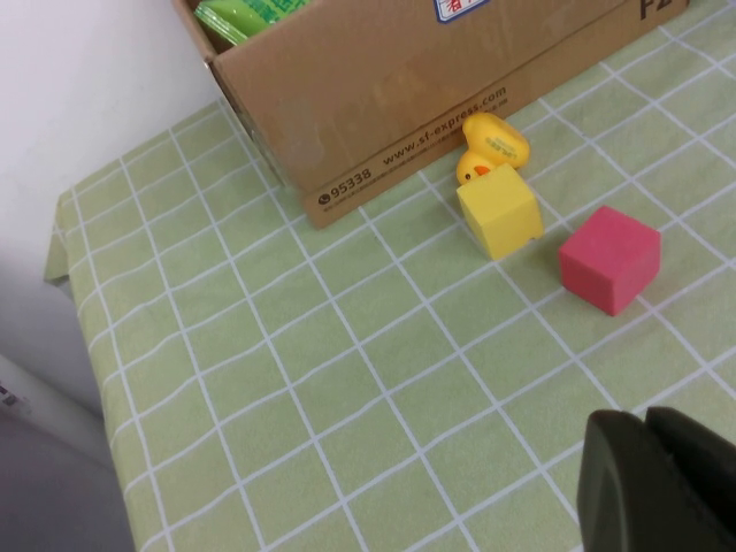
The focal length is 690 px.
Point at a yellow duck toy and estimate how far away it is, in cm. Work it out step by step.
Pixel: (497, 144)
Endpoints: (478, 113), (494, 168)
Apparent size = √((494 − 478)² + (168 − 113)²) = 57 px
True size ≈ 3.8 cm
Distance = focal length × true size / apparent size = 690 × 3.8 / 57 = 46.0 cm
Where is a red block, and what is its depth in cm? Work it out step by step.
Pixel: (610, 259)
Endpoints: (576, 293), (644, 226)
Apparent size = √((644 − 576)² + (293 − 226)²) = 95 px
True size ≈ 5.2 cm
Distance = focal length × true size / apparent size = 690 × 5.2 / 95 = 37.8 cm
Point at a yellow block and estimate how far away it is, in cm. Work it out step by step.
Pixel: (499, 204)
Endpoints: (483, 176), (521, 246)
Apparent size = √((521 − 483)² + (246 − 176)²) = 80 px
True size ≈ 5.0 cm
Distance = focal length × true size / apparent size = 690 × 5.0 / 80 = 43.1 cm
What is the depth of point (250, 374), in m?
0.45
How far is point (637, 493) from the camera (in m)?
0.08
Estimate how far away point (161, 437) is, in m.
0.44
